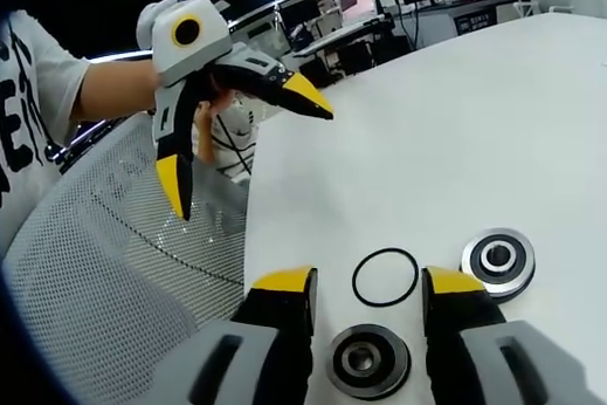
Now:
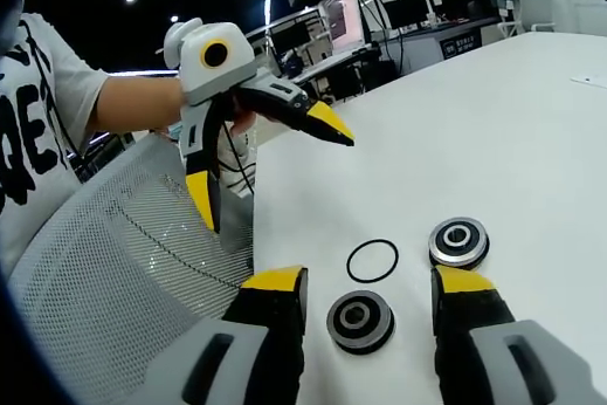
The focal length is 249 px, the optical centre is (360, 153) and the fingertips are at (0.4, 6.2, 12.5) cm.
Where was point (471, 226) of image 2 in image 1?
[516, 242]
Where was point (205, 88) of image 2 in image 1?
[178, 67]
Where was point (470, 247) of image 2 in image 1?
[515, 273]
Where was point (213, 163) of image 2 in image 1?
[186, 146]
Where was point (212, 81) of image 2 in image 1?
[185, 59]
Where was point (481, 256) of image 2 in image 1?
[524, 285]
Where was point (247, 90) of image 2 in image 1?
[222, 67]
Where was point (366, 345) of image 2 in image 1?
[374, 394]
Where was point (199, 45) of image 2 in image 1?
[170, 23]
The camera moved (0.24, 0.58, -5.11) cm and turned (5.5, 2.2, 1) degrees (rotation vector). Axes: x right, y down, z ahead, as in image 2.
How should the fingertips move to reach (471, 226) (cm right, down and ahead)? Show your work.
Match in image 1: (516, 242)
Lens distortion: too large to triangulate
Depth ~ 15.8 cm
Right of the camera ~ 7.8 cm
Down from the camera ~ 5.2 cm
From the fingertips = (right, down, depth) - fingertips = (7.8, 5.2, 15.8) - (0.4, 6.2, 12.5) = (7.4, -1.0, 3.3) cm
Would the fingertips close on that exact spot? no
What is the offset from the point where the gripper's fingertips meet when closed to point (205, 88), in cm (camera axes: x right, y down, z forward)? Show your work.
Match in image 1: (178, 67)
Lens distortion: too large to triangulate
Depth ~ 18.8 cm
Right of the camera ~ -14.1 cm
Down from the camera ~ -5.9 cm
From the fingertips = (right, down, depth) - fingertips = (-14.1, -5.9, 18.8) - (0.4, 6.2, 12.5) = (-14.5, -12.1, 6.3) cm
Would the fingertips close on that exact spot? no
